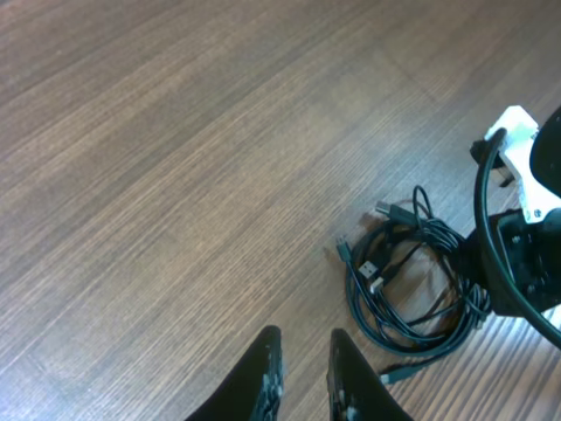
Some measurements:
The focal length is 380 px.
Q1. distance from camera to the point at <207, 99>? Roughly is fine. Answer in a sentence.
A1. In this image, the depth of the point at <207, 99> is roughly 383 millimeters.

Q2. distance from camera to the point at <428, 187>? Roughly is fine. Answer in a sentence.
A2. In this image, the depth of the point at <428, 187> is roughly 381 millimeters.

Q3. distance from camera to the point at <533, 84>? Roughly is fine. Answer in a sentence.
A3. In this image, the depth of the point at <533, 84> is roughly 444 millimeters.

